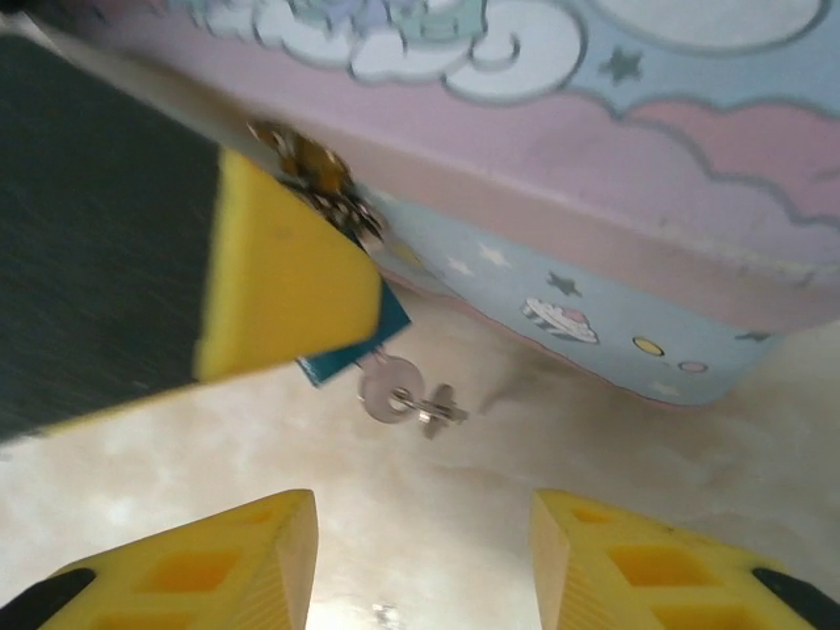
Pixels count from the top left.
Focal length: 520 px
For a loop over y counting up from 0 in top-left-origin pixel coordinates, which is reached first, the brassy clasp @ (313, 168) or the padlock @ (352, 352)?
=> The brassy clasp.
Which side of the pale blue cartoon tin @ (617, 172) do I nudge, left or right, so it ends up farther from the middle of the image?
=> Left.
